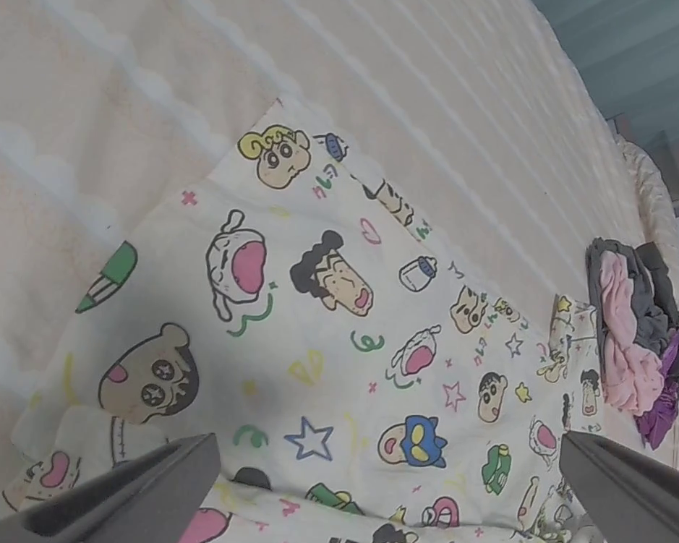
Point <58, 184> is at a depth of 15.2 cm.
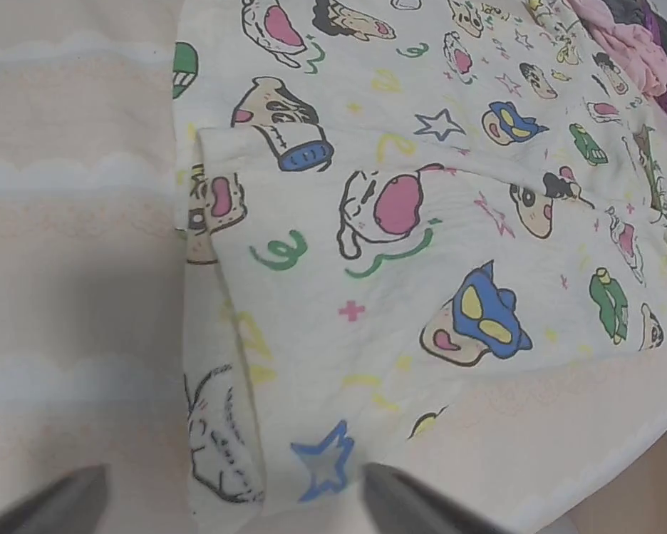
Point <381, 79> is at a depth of 20.3 cm.
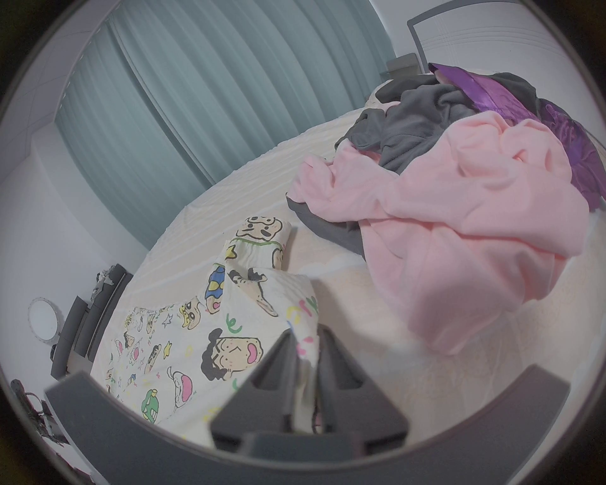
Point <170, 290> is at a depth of 25.6 cm.
